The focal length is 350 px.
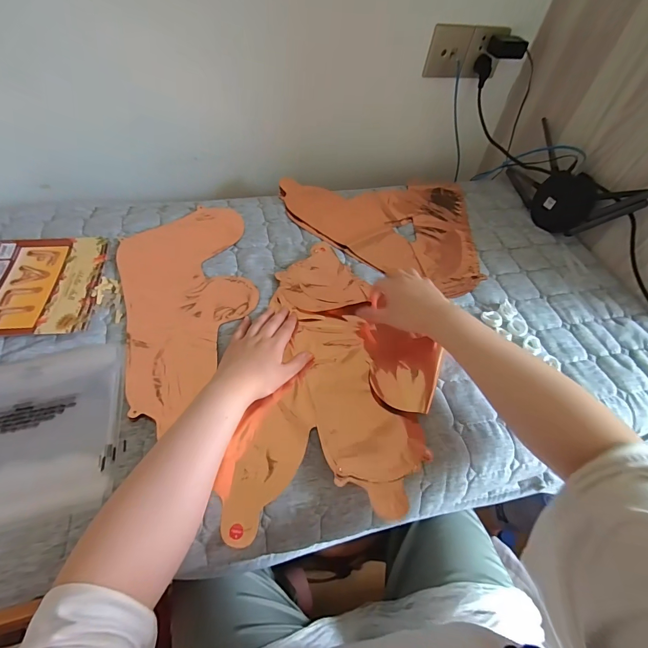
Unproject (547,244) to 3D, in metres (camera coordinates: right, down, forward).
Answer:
(0.435, -0.155, 0.682)

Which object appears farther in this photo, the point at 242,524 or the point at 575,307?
the point at 575,307

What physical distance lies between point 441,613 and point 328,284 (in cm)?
51.3

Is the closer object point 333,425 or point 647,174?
point 333,425

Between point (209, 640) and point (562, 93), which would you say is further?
point (562, 93)

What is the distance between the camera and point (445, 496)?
45.3 cm

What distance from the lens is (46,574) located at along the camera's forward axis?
336 millimetres

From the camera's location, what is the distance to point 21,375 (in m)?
0.46

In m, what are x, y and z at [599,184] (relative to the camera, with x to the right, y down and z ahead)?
(0.514, -0.260, 0.656)

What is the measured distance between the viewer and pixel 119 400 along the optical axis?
44.7 centimetres

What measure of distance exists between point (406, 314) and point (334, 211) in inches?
13.26

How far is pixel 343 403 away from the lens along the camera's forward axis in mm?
473

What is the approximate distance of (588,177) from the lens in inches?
26.28

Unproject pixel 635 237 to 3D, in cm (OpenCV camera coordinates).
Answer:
(53.6, -14.8, 60.3)

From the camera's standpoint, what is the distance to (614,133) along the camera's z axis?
62.0 cm

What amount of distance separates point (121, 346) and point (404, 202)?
60.1cm

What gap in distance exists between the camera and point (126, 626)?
0.944ft

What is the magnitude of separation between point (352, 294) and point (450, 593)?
0.47 m

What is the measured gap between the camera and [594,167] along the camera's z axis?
66.2 cm

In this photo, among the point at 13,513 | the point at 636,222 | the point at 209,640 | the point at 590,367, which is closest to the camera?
the point at 13,513

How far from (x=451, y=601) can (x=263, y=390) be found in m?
0.41

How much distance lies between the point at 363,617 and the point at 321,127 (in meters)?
0.95

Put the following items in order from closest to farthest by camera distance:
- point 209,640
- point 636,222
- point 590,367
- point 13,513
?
point 13,513, point 209,640, point 590,367, point 636,222
